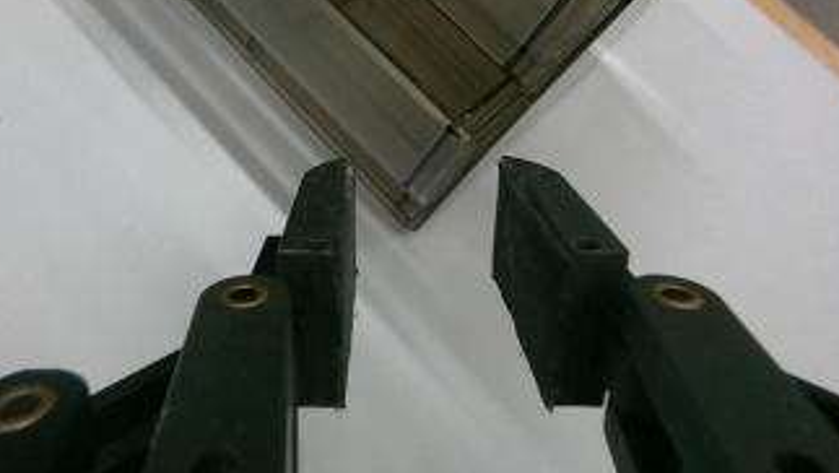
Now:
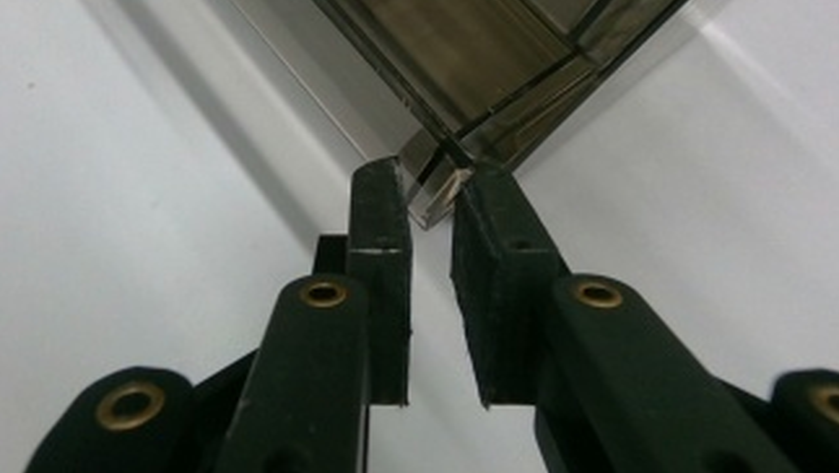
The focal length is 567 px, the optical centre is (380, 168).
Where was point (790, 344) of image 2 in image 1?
hidden
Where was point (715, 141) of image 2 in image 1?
[619, 153]
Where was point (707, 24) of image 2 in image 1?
[607, 54]
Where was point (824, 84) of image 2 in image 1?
[701, 103]
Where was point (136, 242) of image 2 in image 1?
[113, 265]
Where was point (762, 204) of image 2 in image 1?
[659, 204]
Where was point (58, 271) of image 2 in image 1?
[37, 296]
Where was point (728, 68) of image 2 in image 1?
[625, 91]
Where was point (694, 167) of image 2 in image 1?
[603, 176]
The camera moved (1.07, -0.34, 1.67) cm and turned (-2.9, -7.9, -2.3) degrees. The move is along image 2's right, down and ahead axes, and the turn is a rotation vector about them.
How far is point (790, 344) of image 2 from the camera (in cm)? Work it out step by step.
Same point in image 1: hidden, so can't triangulate
Estimated depth ≈ 16.3 cm
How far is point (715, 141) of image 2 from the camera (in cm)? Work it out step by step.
Same point in image 1: (619, 153)
Lens distortion: small
Without the rotation = (619, 153) rotated by (2.9, 7.9, 2.3) degrees = (719, 134)
Shift in y = 134 − 141 = -7 px, too small to triangulate
Estimated depth ≈ 19.0 cm
